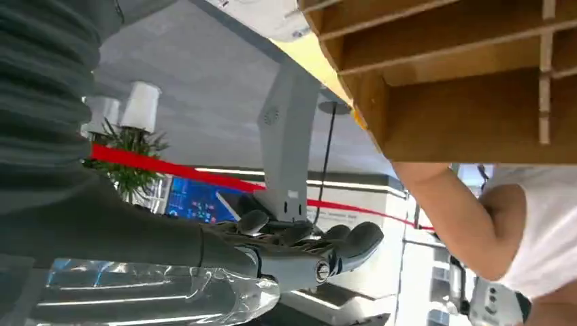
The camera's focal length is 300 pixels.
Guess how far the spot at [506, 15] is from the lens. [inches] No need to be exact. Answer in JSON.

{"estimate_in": 5}

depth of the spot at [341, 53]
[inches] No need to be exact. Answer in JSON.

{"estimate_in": 7}

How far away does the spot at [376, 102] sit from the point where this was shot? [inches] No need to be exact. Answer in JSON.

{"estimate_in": 9}

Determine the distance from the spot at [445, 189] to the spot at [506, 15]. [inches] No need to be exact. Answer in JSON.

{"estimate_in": 22}

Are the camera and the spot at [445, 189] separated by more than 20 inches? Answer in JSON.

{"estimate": true}

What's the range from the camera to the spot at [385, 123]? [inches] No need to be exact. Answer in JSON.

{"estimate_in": 9}

